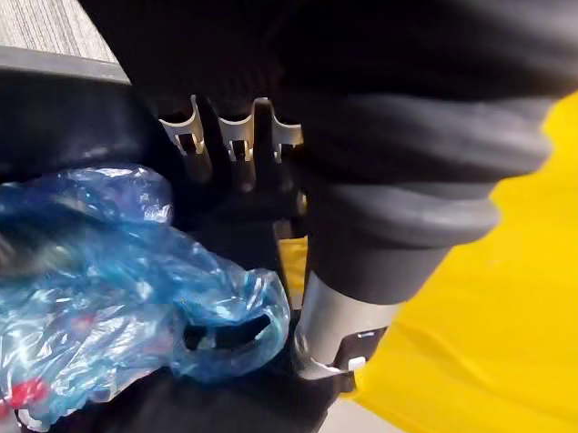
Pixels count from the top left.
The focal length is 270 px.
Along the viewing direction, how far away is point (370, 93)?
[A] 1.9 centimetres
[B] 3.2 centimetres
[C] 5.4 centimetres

C

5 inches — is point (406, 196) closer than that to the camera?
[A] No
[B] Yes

B

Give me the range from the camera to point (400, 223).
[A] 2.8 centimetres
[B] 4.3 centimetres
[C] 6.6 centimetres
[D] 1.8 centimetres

C

